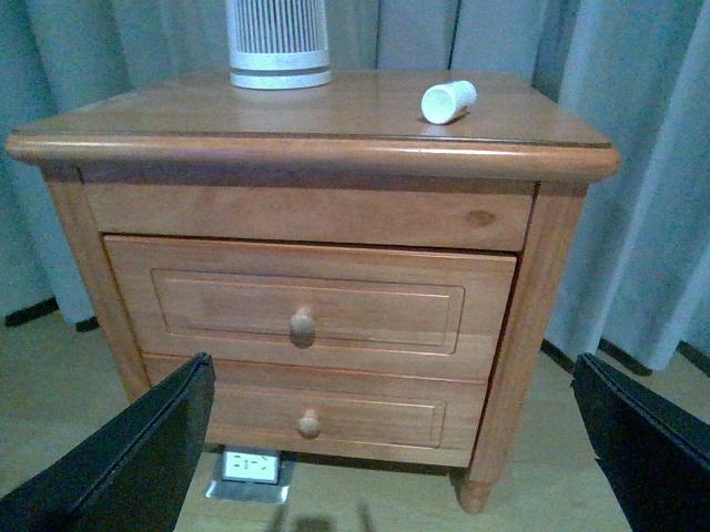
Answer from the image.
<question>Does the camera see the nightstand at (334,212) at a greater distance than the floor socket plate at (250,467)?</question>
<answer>nope</answer>
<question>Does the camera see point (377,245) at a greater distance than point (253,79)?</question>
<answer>nope</answer>
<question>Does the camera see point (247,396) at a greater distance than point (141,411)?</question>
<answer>yep</answer>
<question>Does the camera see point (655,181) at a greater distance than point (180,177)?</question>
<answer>yep</answer>
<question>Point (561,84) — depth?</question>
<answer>56.9 cm</answer>
